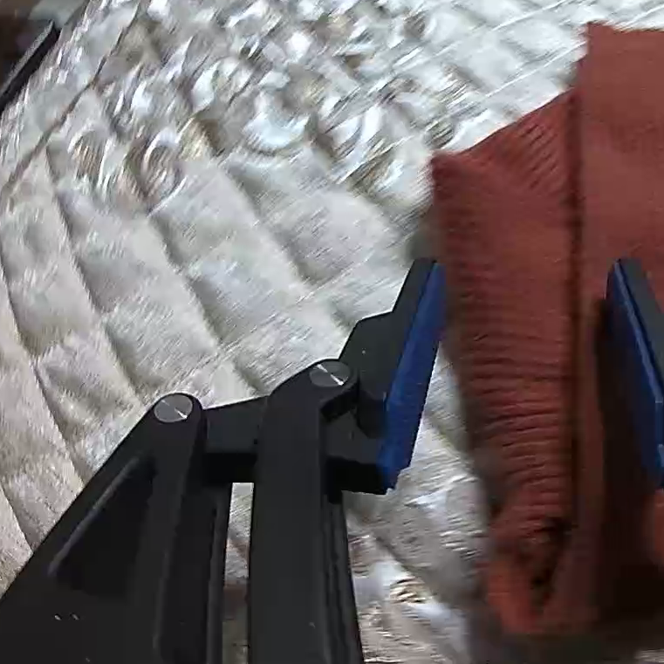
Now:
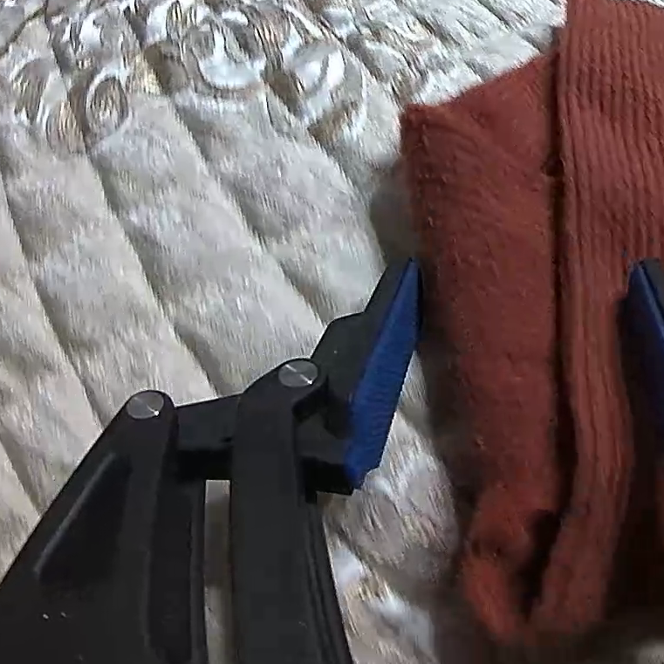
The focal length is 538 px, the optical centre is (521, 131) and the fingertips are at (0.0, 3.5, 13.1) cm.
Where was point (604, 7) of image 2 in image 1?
[618, 40]
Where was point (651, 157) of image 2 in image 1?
out of view
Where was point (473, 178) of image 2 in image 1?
[497, 217]
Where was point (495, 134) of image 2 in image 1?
[518, 173]
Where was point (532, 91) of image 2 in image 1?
[555, 128]
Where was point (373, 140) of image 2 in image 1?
[410, 185]
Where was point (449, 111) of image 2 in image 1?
[475, 154]
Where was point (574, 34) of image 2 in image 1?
[592, 69]
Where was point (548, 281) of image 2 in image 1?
[566, 308]
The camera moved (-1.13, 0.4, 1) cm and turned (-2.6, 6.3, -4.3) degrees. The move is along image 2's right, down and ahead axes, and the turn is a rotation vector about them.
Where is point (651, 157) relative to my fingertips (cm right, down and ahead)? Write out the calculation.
Match in image 1: out of view, so can't triangulate
Estimated depth ≈ 15.2 cm
Right of the camera = (x − centre x) × depth ÷ focal length = (651 − 521) × 15.2 ÷ 538 = 3.7 cm
Down from the camera = (y − centre y) × depth ÷ focal length = (157 − 131) × 15.2 ÷ 538 = 0.7 cm
Offset = (right, down, depth) − fingertips = (3.7, 0.7, 15.2) − (0.0, 3.5, 13.1) = (3.7, -2.8, 2.1) cm
Between the fingers? no
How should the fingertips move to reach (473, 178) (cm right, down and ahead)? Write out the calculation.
Match in image 1: (497, 217)
Lens distortion: small
Corrected for the turn = (497, 217) rotated by (2.6, -6.3, 4.3) degrees = (432, 189)
Shift in x = 432 − 473 = -41 px
Pixels from centre = 432 − 521 = -89 px
Depth = (focal length × move right − pixels from centre × move ahead) ÷ shift = (538 × (-1.13) − (-89) × 1) ÷ (-41) = (-607.94 − (-89)) ÷ (-41) = -518.94 ÷ (-41) = 12.7 cm
Right of the camera = (x − centre x) × depth ÷ focal length = (473 − 521) × 12.7 ÷ 538 = -1.1 cm
Down from the camera = (y − centre y) × depth ÷ focal length = (178 − 131) × 12.7 ÷ 538 = 1.1 cm
Offset = (right, down, depth) − fingertips = (-1.1, 1.1, 12.7) − (0.0, 3.5, 13.1) = (-1.1, -2.4, -0.4) cm
Between the fingers? no
